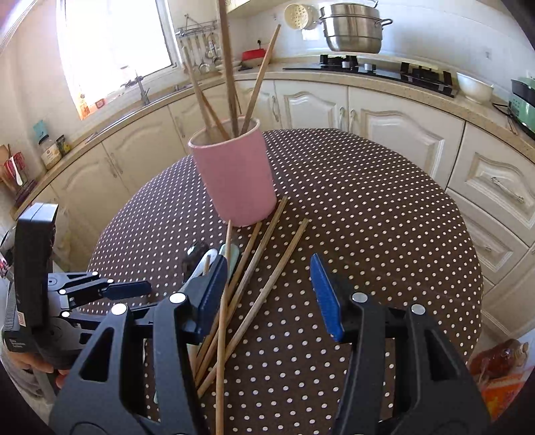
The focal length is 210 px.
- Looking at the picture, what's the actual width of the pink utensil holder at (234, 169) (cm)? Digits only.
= 7.7
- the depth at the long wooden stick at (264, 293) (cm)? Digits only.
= 18.0
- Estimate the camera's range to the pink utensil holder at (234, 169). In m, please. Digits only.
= 0.205
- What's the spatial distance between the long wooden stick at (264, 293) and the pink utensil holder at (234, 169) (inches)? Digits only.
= 4.9
